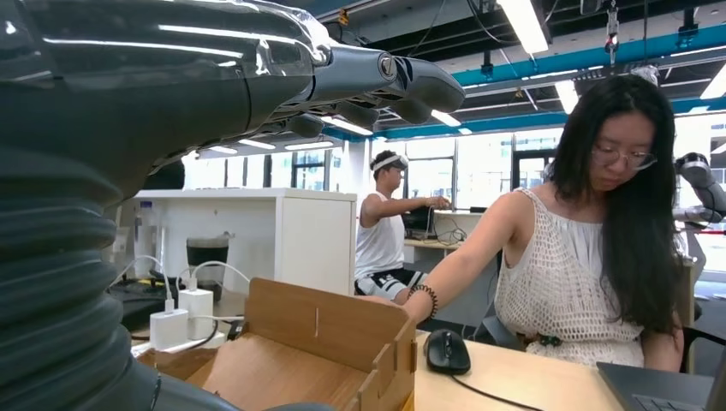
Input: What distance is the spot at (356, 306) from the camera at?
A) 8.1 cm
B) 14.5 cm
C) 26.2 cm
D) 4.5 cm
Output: C)
